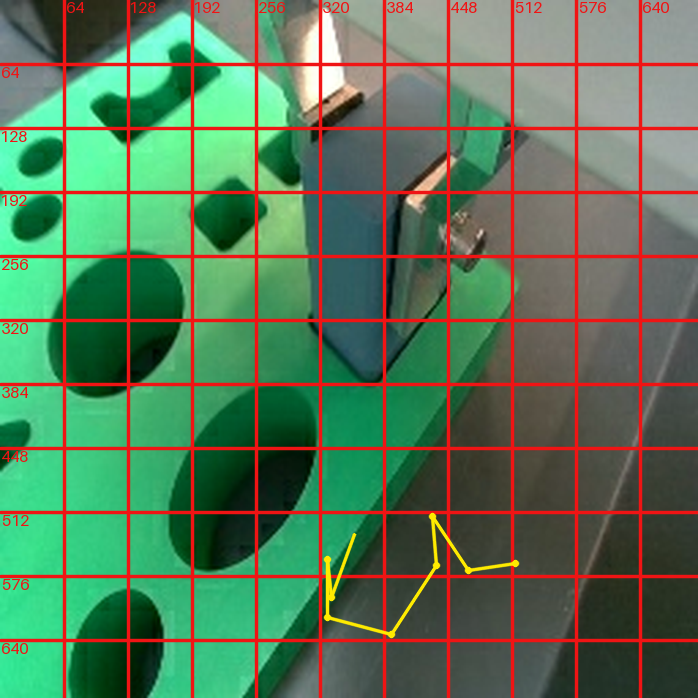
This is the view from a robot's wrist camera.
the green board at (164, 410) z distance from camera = 6 inches
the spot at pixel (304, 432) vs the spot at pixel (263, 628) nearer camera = the spot at pixel (263, 628)
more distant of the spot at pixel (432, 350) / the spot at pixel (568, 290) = the spot at pixel (568, 290)
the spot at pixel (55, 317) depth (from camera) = 7 inches
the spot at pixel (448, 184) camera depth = 4 inches
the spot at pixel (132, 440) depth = 6 inches
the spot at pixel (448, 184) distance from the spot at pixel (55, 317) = 6 inches
